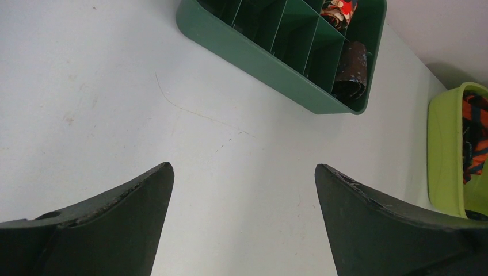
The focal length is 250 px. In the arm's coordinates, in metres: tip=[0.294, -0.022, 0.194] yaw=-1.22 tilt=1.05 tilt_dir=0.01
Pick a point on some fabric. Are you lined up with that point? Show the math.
Fabric: pixel (339, 20)
Spot straight below the gripper: (168, 161)
Error right in the image ~ 0.232 m
Error up in the image ~ 0.213 m
Image right, in the arm's axes = (cos(yaw), sin(yaw)) = (cos(-1.22), sin(-1.22)) = (0.344, -0.939)
Image up, in the arm's axes = (-sin(yaw), cos(yaw)) = (0.939, 0.344)
Move = error right * image right + error up * image up = 0.232 * (0.344, -0.939) + 0.213 * (0.939, 0.344) = (0.280, -0.145) m
New position = tip + move = (0.294, -0.022) + (0.280, -0.145) = (0.574, -0.167) m
Length of the move = sqrt(0.280**2 + (-0.145)**2) = 0.315 m
Lined up (within 0.02 m)? 0.315 >= 0.02, so no
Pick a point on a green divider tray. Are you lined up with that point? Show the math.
Green divider tray: pixel (271, 35)
Spot straight below the gripper: (168, 161)
Error right in the image ~ 0.114 m
Error up in the image ~ 0.164 m
Image right, in the arm's axes = (cos(yaw), sin(yaw)) = (cos(-1.22), sin(-1.22)) = (0.344, -0.939)
Image up, in the arm's axes = (-sin(yaw), cos(yaw)) = (0.939, 0.344)
Move = error right * image right + error up * image up = 0.114 * (0.344, -0.939) + 0.164 * (0.939, 0.344) = (0.193, -0.051) m
New position = tip + move = (0.294, -0.022) + (0.193, -0.051) = (0.487, -0.073) m
Length of the move = sqrt(0.193**2 + (-0.051)**2) = 0.200 m
Lined up (within 0.02 m)? 0.200 >= 0.02, so no
